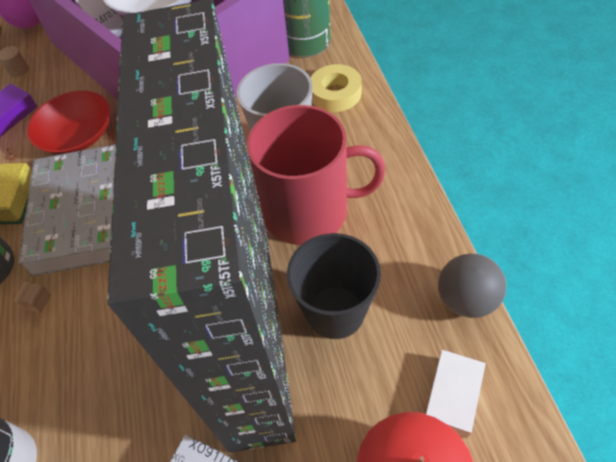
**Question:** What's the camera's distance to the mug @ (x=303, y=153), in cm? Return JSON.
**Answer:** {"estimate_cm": 57.7}

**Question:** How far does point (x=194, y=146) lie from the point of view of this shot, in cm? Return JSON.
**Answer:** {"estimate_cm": 26.8}

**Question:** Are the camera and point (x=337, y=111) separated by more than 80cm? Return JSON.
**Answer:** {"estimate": false}

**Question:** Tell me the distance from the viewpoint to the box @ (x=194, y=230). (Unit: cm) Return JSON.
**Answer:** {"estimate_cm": 24.0}

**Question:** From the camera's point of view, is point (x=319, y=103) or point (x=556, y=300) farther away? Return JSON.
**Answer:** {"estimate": "point (x=556, y=300)"}

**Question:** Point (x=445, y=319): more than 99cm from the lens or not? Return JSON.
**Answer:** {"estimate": false}

